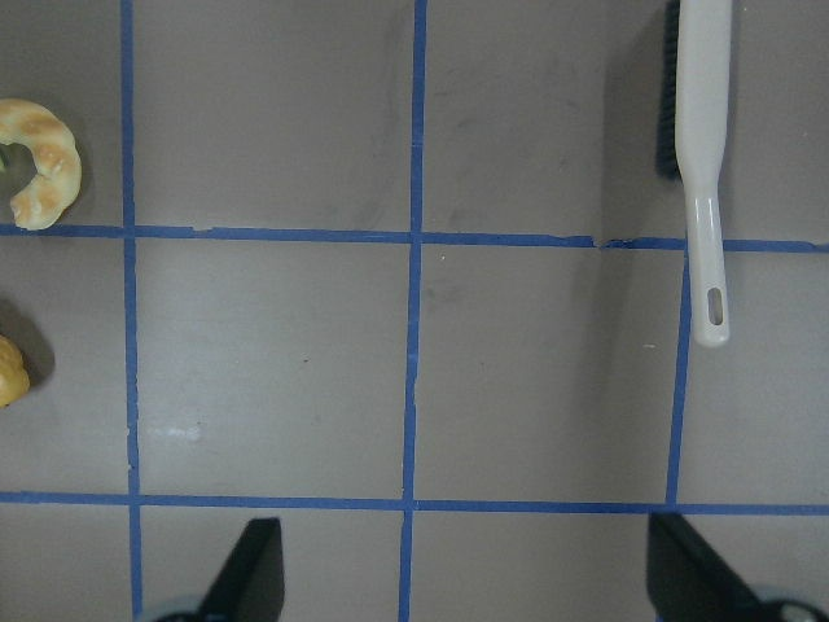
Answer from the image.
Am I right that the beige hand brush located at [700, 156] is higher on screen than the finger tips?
yes
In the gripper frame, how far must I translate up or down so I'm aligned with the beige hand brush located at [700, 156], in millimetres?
145 millimetres up
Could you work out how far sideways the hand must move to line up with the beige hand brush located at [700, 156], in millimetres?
198 millimetres right
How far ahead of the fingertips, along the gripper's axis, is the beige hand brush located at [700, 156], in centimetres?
31.0 centimetres
